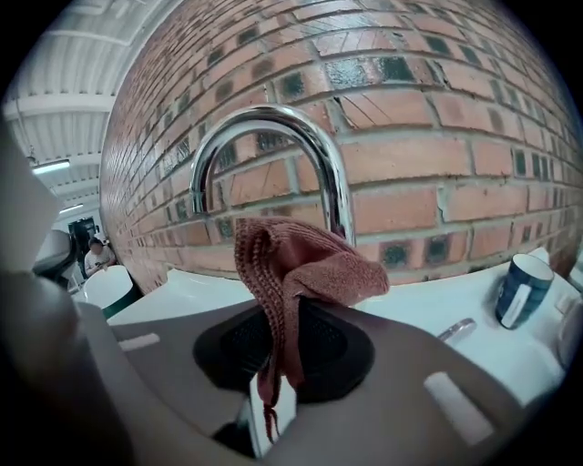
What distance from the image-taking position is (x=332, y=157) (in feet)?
0.274

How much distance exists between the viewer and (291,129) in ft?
0.271

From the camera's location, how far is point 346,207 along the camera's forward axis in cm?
9.4

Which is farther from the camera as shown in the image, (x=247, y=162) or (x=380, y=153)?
(x=247, y=162)

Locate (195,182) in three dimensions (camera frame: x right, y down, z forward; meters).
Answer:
(-0.091, -0.046, 0.112)

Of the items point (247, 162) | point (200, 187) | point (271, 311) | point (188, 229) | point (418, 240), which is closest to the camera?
point (271, 311)

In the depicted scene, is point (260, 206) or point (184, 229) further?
point (184, 229)

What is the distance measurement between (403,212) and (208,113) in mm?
347

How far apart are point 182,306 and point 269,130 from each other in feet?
1.431

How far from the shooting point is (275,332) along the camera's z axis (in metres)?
0.085

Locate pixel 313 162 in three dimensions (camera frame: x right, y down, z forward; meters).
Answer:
(0.016, -0.048, 0.091)

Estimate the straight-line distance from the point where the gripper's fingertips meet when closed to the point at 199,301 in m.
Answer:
0.297

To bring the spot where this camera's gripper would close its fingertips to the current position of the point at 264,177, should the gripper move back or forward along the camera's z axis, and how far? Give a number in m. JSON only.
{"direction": "forward", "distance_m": 0.080}

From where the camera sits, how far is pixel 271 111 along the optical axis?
7.7 centimetres

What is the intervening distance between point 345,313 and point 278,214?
0.152m

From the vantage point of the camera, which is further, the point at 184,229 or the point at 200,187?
the point at 184,229

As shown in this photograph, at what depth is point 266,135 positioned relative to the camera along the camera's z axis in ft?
0.548

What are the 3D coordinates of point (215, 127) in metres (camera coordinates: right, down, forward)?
(-0.060, -0.082, 0.086)

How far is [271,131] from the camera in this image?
0.289ft

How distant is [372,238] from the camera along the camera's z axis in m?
0.162

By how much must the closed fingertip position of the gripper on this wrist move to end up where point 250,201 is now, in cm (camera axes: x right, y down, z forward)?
(-5.4, -9.8, 9.8)

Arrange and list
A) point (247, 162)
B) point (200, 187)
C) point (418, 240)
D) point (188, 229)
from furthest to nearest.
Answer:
point (188, 229) > point (247, 162) > point (418, 240) > point (200, 187)

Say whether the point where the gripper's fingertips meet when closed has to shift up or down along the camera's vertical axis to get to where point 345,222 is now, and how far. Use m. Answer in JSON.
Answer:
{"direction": "up", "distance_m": 0.059}

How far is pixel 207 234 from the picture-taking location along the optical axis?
10.25 inches

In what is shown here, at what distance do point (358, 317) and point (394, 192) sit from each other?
0.146 m

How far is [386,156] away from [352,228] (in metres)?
0.106

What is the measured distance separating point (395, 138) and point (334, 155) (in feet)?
0.376
